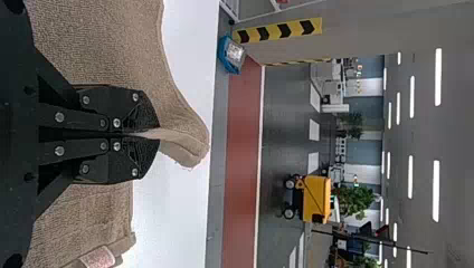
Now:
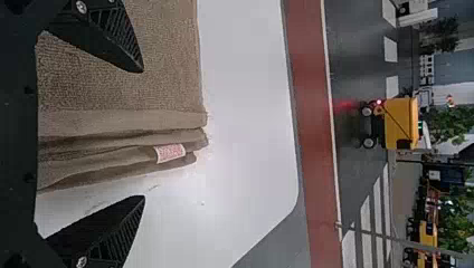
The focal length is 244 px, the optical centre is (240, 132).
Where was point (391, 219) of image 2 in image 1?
out of view
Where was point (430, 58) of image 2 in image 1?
[343, 141]
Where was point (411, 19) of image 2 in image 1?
[331, 108]
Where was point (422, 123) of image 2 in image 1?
[334, 197]
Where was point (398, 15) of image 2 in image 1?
[322, 102]
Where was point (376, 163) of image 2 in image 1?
[294, 232]
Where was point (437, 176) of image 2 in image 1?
[344, 246]
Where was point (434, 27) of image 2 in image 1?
[347, 117]
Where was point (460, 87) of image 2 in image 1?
[363, 168]
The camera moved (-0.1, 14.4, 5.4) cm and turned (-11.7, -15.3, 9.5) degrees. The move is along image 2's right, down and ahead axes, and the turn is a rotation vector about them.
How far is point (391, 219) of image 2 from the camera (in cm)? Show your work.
Match in image 1: out of view, so can't triangulate
Depth ≈ 581.9 cm
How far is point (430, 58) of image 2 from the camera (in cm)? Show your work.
Match in image 1: (343, 141)
Lens distortion: small
With the camera's turn undone = (343, 141) rotated by (11.7, 15.3, -9.5) degrees = (431, 61)
Shift in y = 61 - 58 = 3 px, too small to triangulate
Depth ≈ 1129.6 cm
